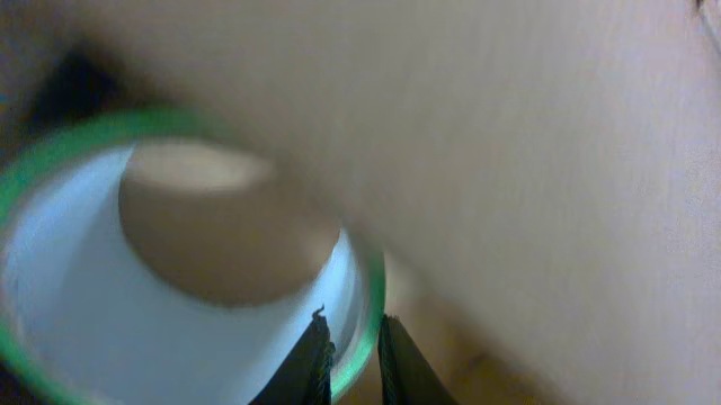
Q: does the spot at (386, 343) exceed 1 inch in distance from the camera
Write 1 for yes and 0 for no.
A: 1
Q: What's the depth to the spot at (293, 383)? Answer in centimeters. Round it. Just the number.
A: 6
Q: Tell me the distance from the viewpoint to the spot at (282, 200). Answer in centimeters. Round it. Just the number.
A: 13
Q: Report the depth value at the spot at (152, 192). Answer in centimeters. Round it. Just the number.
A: 12
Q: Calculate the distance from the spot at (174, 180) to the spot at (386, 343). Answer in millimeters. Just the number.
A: 90
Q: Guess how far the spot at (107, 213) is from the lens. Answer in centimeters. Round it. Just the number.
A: 12
